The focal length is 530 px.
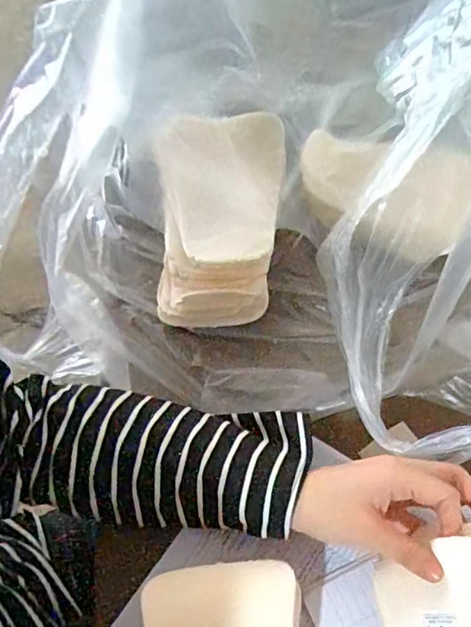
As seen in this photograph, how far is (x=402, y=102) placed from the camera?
0.474 metres

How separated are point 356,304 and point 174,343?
177 millimetres

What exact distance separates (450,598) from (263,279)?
0.954ft

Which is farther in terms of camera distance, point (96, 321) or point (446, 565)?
point (96, 321)

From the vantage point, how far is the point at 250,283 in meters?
0.457

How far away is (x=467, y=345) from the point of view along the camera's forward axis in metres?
0.412

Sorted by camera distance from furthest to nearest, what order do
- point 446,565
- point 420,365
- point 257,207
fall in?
point 257,207 → point 420,365 → point 446,565

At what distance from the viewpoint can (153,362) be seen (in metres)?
0.470

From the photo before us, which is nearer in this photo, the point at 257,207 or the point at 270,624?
the point at 270,624

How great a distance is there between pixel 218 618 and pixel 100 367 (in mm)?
245

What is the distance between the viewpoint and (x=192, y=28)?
52.7 cm

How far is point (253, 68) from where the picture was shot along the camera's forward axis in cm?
52.3

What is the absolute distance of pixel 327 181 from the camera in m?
0.484

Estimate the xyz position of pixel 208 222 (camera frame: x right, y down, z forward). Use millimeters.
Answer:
(-20, -71, 465)

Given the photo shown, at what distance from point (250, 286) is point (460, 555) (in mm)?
266

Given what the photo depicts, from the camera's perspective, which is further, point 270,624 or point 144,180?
point 144,180

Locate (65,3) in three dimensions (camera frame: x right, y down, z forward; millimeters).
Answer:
(-119, -218, 449)

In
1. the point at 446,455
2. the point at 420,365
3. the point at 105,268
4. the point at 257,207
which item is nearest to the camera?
the point at 446,455

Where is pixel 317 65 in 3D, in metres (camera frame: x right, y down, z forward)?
(0.081, -0.224, 0.535)

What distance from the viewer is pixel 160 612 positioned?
0.324 m

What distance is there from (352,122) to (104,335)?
29.3cm

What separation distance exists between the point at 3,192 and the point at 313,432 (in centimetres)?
31.1

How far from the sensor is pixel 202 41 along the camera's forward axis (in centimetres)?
52.6
